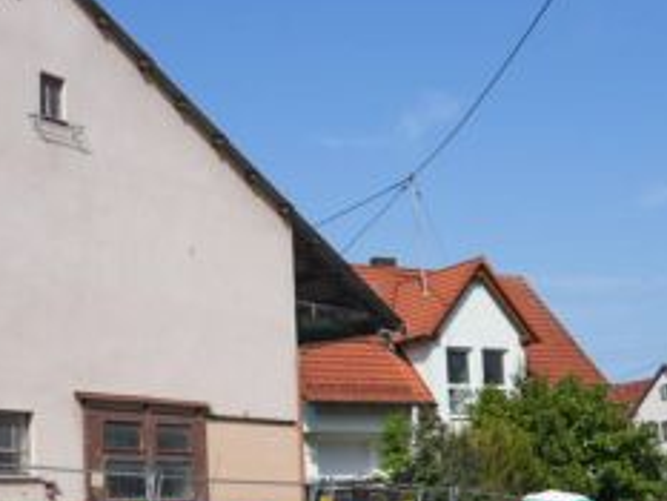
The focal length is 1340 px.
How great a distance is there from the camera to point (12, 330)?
2048cm

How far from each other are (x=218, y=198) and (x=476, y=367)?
16852mm

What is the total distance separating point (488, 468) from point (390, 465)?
3.04 m

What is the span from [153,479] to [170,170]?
570 cm

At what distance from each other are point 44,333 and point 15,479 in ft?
7.98

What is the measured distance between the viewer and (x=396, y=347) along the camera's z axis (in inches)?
1530

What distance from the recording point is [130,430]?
22.3 m

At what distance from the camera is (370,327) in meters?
29.0

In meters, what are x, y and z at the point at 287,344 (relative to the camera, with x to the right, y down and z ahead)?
(-0.90, 1.85, 26.16)

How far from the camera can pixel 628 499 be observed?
3486 cm

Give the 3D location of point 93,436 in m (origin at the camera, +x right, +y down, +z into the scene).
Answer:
(-3.93, 3.03, 21.44)

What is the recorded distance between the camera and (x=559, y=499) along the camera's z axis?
28.9 metres

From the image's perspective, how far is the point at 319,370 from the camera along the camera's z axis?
115 feet

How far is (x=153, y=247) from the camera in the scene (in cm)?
2351

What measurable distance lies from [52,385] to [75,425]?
0.79 m

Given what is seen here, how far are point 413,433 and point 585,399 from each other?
14.8 ft

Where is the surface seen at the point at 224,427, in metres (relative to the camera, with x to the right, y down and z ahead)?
(-2.00, 3.26, 24.33)

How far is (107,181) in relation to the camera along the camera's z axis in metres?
22.8
